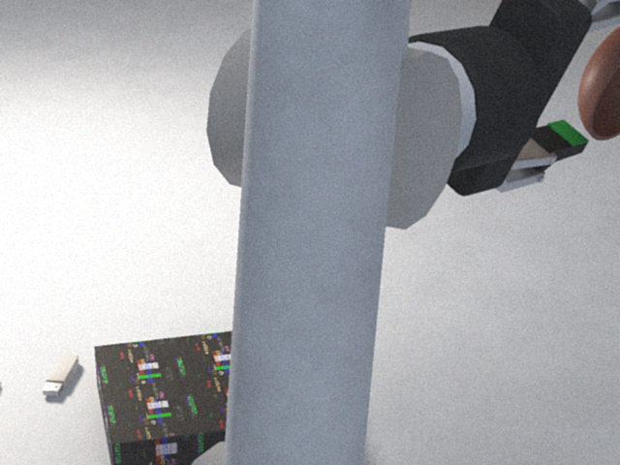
Quick check: how far is the USB stick at column 61, row 375 from pixel column 511, row 250? Answer in inches. A rough figure will do. Tell me briefly.
Best guess: 17 inches.
Distance of pixel column 87, row 49 from camera < 40 inches? Yes or no?
no
How far apart are pixel column 184, row 458 and pixel column 86, row 458 in real space, point to point? Answer in inches. A rough figure will do. Tell me briefly.
That's roughly 3 inches.
From the camera, how far is pixel column 511, row 250? Answer in inches. A rough figure will do. Tell me briefly.
Its depth is about 52 inches.
How much distance separates the camera from the USB stick at column 61, row 375? Answer in inches. A rough figure will do. Tell me briefly.
The USB stick at column 61, row 375 sits about 43 inches away.
When you look at this picture and think about how far things are from the camera, which would you say is nearer, pixel column 203, row 421 or pixel column 344, row 106? Tell me briefly.
Pixel column 344, row 106 is closest.
Tell me how far it is between pixel column 87, row 49 and pixel column 344, row 106. Answer in inches. A rough figure will do. Tell me briefly.
It's about 51 inches.
